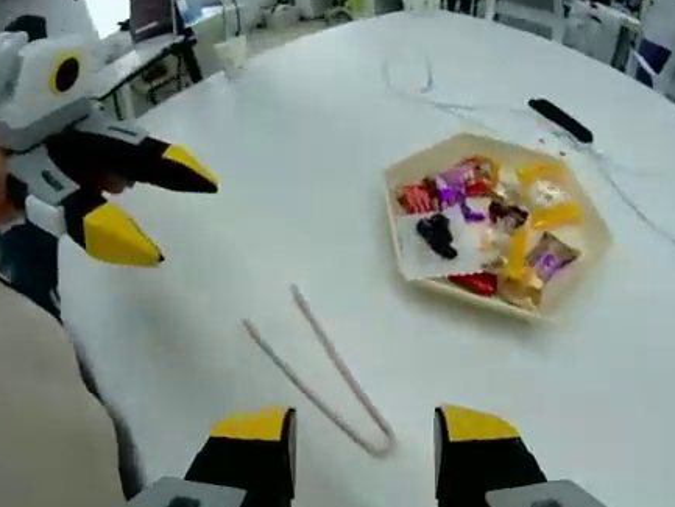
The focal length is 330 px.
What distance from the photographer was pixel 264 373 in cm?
23.5

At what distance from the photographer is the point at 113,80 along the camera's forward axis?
0.592m

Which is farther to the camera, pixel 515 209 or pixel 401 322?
pixel 515 209

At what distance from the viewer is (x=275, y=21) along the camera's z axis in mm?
3783

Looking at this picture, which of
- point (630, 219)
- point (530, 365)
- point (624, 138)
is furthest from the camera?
point (624, 138)

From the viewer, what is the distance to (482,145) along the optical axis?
31.7cm

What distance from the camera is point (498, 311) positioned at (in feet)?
0.767

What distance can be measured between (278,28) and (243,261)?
484.1 cm

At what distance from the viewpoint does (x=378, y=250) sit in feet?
0.945

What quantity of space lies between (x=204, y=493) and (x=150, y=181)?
8.44 inches

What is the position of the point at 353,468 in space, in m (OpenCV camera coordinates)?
(0.007, 0.141, 0.184)

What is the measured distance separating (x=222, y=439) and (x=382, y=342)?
0.555 ft

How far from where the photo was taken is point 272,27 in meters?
3.946

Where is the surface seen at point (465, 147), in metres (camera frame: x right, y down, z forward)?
(0.135, -0.115, 0.324)

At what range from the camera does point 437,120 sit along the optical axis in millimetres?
402

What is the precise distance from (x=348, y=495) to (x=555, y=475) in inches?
5.59

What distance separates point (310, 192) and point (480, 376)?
244 millimetres

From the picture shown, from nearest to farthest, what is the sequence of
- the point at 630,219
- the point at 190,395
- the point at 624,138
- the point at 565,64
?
the point at 190,395 → the point at 630,219 → the point at 624,138 → the point at 565,64

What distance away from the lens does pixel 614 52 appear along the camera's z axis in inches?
54.97

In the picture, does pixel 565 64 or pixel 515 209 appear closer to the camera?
pixel 515 209

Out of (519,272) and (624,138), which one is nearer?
(519,272)

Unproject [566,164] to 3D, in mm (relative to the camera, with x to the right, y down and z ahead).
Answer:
(237, -95, 277)

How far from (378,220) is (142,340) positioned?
25.5cm
